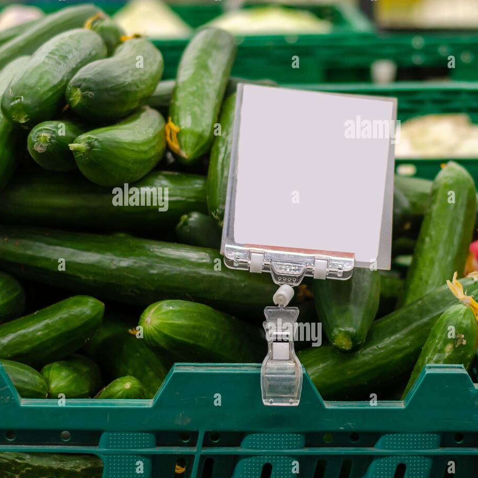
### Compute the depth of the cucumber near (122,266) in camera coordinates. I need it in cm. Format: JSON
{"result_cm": 82.6}

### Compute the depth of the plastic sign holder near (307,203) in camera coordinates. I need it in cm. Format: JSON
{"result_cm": 77.9}

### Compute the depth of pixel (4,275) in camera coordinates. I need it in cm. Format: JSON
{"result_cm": 83.9}

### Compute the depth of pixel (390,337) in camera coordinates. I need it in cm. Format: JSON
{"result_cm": 79.4}

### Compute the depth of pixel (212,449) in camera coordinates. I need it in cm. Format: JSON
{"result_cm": 73.1}

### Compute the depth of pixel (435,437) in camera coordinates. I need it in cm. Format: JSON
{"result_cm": 72.8}

